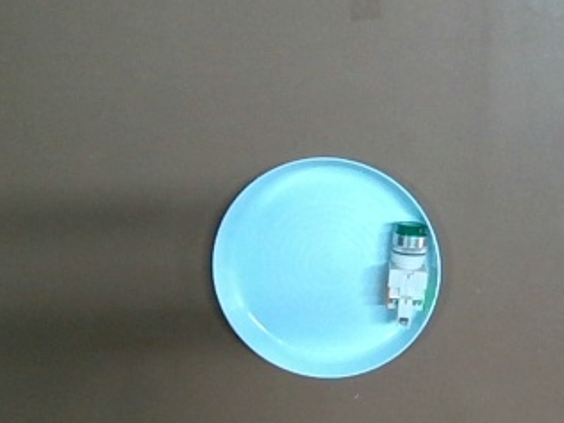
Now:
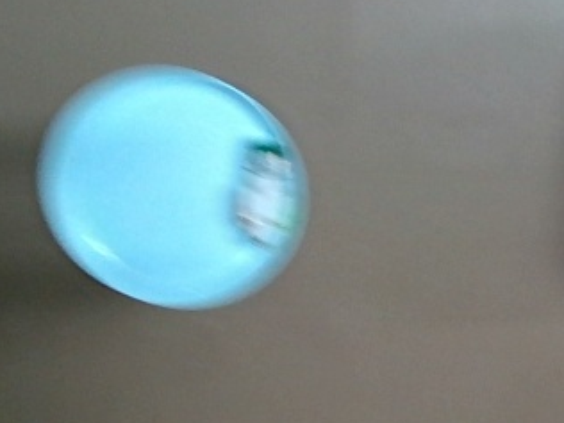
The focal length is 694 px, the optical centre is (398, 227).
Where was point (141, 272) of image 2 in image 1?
[288, 342]
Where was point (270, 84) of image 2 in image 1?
[413, 167]
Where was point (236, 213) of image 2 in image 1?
[380, 291]
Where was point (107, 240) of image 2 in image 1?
[259, 311]
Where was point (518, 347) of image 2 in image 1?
out of view
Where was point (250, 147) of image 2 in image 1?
[397, 228]
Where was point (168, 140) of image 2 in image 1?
[317, 219]
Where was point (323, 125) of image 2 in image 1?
[463, 206]
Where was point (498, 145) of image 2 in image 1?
out of view
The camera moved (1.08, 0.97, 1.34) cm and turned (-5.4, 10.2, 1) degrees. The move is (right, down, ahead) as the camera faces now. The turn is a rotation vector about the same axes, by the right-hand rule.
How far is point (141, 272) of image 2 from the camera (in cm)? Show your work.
Match in image 1: (288, 342)
Lens distortion: small
Corrected for the turn = (288, 342) rotated by (5.4, -10.2, -1) degrees = (160, 282)
Parallax in x = 160 - 141 = 19 px
Pixels from centre = 160 - 398 = -238 px
Depth = (focal length * move right - pixels from centre * move ahead) / parallax = (694 * 1.08 - (-238) * 1.34) / 19 = (749.52 - (-318.92)) / 19 = 1068.44 / 19 = 56.2 cm
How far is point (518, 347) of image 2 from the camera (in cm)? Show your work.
Match in image 1: out of view, so can't triangulate
Estimated depth ~ 63.8 cm
